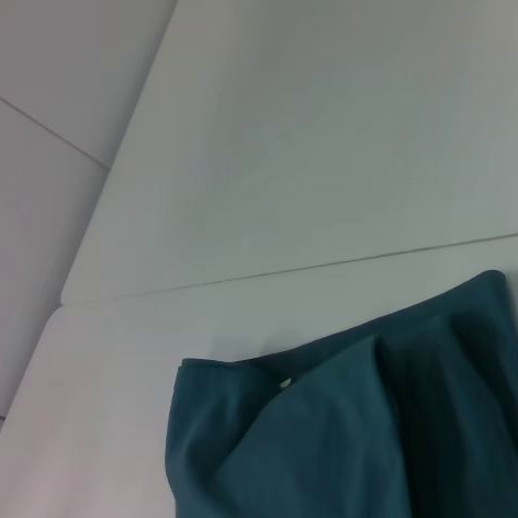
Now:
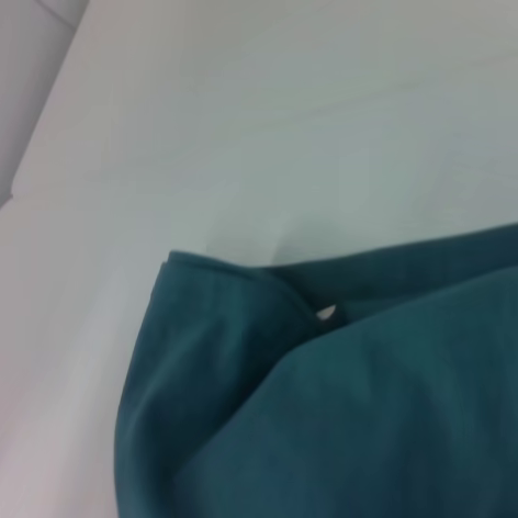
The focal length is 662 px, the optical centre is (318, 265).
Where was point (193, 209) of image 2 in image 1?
[189, 334]
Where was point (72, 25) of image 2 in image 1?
[106, 166]
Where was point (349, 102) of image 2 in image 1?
[286, 272]
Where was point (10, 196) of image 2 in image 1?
[60, 305]
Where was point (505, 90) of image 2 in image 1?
[366, 283]
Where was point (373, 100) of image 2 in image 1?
[299, 274]
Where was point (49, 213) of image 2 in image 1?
[90, 323]
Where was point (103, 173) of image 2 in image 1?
[129, 297]
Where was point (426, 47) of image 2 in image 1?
[330, 243]
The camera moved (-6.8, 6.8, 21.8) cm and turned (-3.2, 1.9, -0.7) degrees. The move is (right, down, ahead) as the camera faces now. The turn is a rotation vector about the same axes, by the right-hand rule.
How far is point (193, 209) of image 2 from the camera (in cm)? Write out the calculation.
Match in image 1: (189, 334)
Lens distortion: small
Corrected for the turn = (189, 334) rotated by (3.2, -1.9, 0.7) degrees = (166, 295)
Parallax in y = 295 - 209 = 86 px
Pixels from centre = 295 - 265 = 30 px
Depth = (focal length * move down - pixels from centre * move ahead) / parallax = (662 * 6.8 - 30 * 21.8) / 86 = (4501.6 - 654) / 86 = 3847.6 / 86 = 44.7 cm
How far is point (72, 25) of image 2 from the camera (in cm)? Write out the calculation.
Match in image 1: (106, 166)
Lens distortion: small
Corrected for the turn = (106, 166) rotated by (3.2, -1.9, 0.7) degrees = (81, 124)
Parallax in y = 124 - 25 = 99 px
Pixels from centre = 124 - 265 = -141 px
Depth = (focal length * move down - pixels from centre * move ahead) / parallax = (662 * 6.8 - (-141) * 21.8) / 99 = (4501.6 - (-3073.8)) / 99 = 7575.4 / 99 = 76.5 cm
